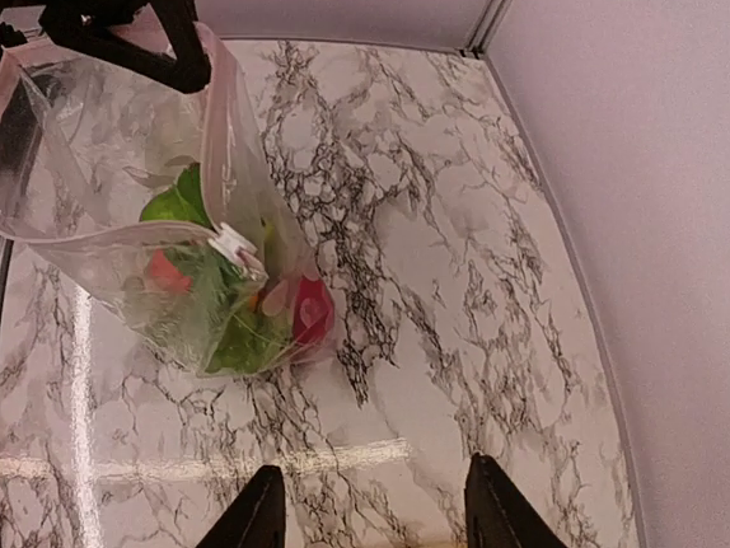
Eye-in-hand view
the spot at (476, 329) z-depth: 47.9 centimeters
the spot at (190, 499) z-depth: 34.0 centimeters
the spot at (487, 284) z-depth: 50.9 centimeters
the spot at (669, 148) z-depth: 41.2 centimeters
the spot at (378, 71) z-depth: 62.9 centimeters
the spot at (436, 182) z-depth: 55.7 centimeters
